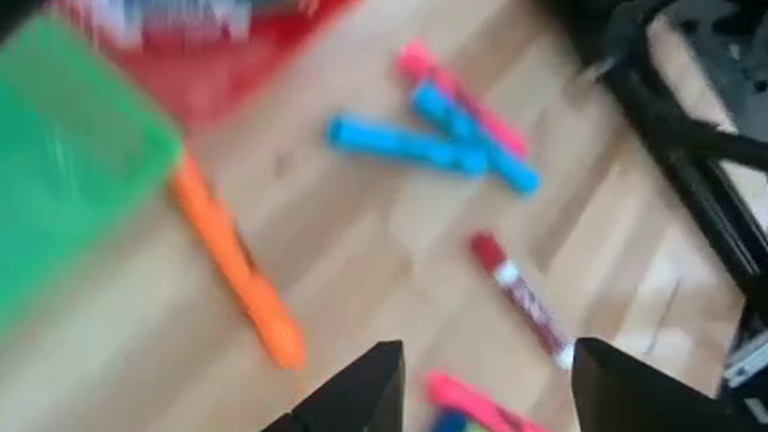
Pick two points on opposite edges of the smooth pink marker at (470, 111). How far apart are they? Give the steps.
Physical size ≈ 11.7 cm
Endpoints: (402, 49), (520, 158)
Size in the image = √((520 − 402)² + (158 − 49)²) = 161 px
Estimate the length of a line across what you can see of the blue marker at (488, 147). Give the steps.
Physical size ≈ 11.9 cm
Endpoints: (415, 90), (537, 186)
Size in the image = √((537 − 415)² + (186 − 90)²) = 155 px
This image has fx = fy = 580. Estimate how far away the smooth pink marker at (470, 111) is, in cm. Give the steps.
Distance from the camera = focal length × physical size ÷ size in the image = 580 × 11.7 ÷ 161 = 42.1 cm
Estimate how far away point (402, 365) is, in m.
0.102
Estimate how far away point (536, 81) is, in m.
0.493
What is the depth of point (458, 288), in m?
0.396
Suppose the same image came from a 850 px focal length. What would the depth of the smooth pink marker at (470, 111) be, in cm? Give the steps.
Distance from the camera = focal length × physical size ÷ size in the image = 850 × 11.7 ÷ 161 = 61.8 cm
